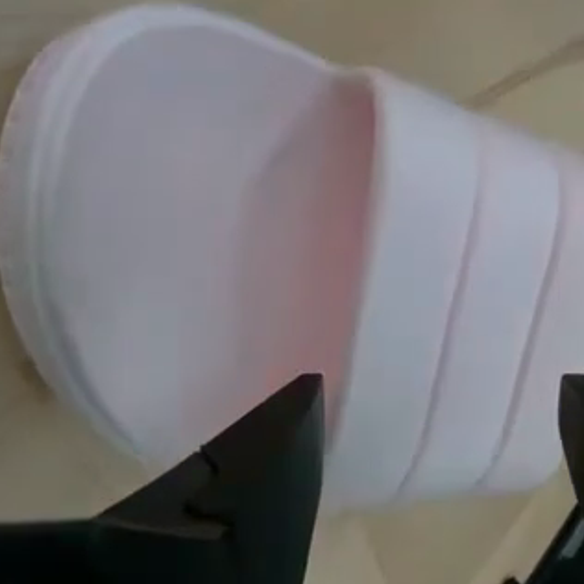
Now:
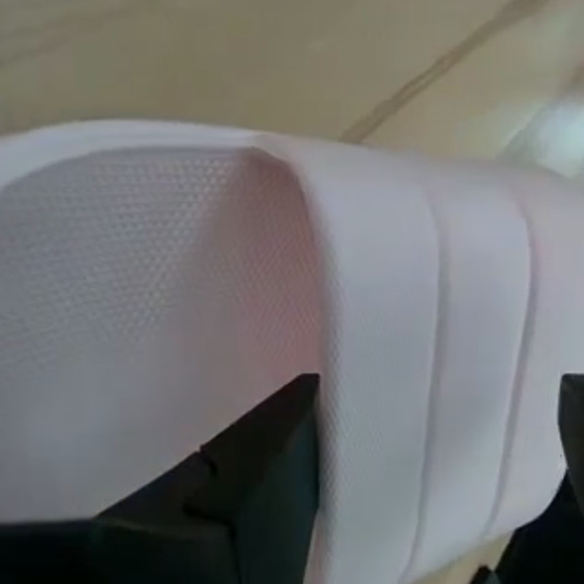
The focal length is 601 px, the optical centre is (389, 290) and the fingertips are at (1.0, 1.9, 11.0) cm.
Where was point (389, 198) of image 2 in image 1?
[450, 155]
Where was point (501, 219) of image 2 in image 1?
[538, 188]
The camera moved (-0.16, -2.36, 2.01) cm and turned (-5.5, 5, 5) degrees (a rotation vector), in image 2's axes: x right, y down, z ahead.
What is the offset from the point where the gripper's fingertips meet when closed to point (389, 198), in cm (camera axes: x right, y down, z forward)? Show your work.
In image 1: (450, 155)
Lens distortion: small
Without the rotation = (450, 155) rotated by (5.5, -5, -5) degrees = (383, 91)
Disparity in y = 91 − 198 = -107 px
Pixels from centre = 91 − 290 = -199 px
Depth = (focal length × move down − pixels from centre × move ahead) / disparity = (601 × (-2.36) − (-199) × 2.01) / (-107) = (-1418.36 − (-399.99)) / (-107) = -1018.37 / (-107) = 9.5 cm
Right of the camera = (x − centre x) × depth / focal length = (389 − 389) × 9.5 / 601 = 0.0 cm
Down from the camera = (y − centre y) × depth / focal length = (198 − 290) × 9.5 / 601 = -1.5 cm
From the fingertips = (right, down, depth) − fingertips = (0.0, -1.5, 9.5) − (1.0, 1.9, 11.0) = (-1.0, -3.4, -1.5) cm
Between the fingers? no
